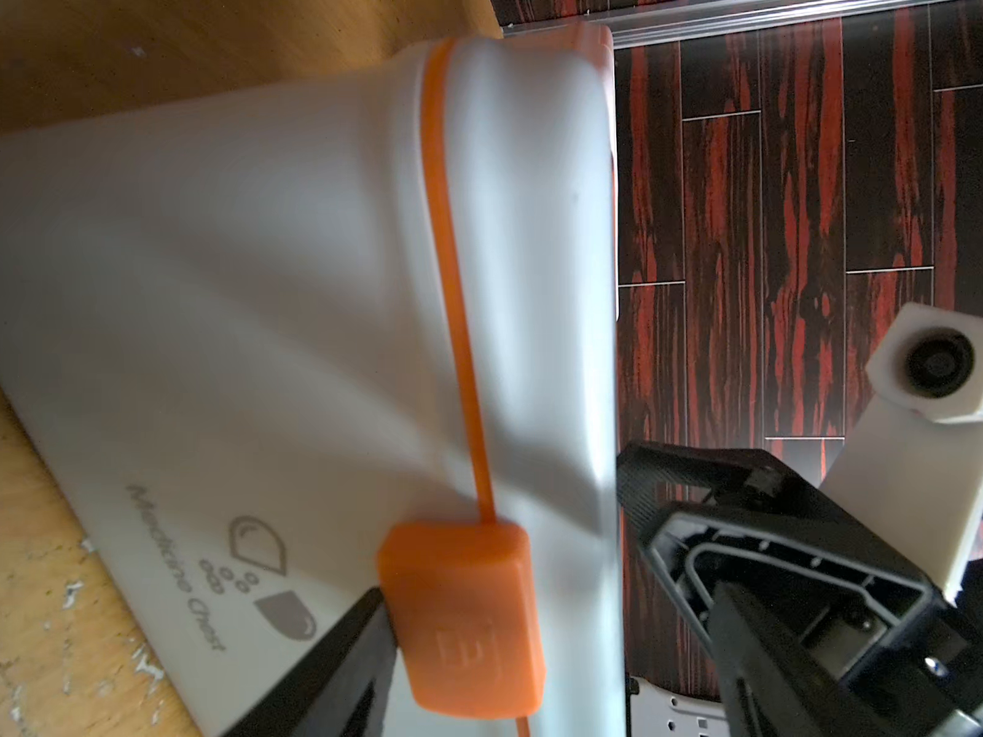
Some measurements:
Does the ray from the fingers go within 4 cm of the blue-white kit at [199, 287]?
No
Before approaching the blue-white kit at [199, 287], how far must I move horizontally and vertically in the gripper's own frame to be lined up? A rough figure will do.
You'd move 0.07 m to the left and 0.06 m up.
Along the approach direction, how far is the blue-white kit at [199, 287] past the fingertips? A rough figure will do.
Still 0.02 m.
